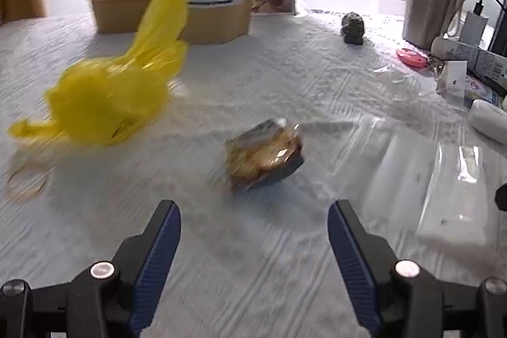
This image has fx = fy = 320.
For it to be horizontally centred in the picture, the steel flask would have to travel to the left.
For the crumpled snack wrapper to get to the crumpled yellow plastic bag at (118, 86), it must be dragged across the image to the left.
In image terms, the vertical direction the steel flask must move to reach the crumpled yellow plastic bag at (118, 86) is down.
